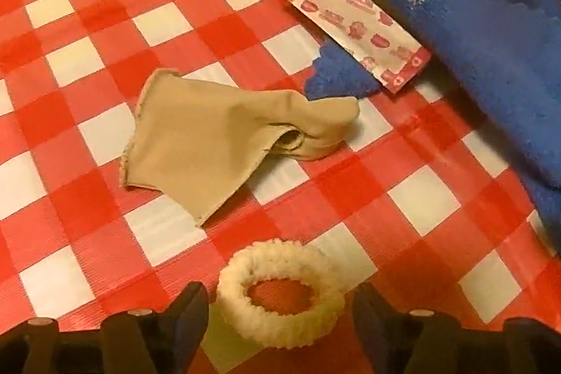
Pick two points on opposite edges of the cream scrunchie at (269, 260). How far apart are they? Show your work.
True span ≈ 4.0 cm
Opposite edges: (276, 347), (286, 241)
Apparent span = √((286 - 276)² + (347 - 241)²) = 106 px
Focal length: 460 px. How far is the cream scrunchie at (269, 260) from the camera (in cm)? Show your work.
Distance = focal length × true span / apparent span = 460 × 4.0 / 106 = 17.4 cm
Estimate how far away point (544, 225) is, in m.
0.209
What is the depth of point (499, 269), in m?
0.199
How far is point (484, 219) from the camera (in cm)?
21.0
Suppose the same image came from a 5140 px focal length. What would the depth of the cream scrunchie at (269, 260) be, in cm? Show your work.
Distance = focal length × true span / apparent span = 5140 × 4.0 / 106 = 194.0 cm
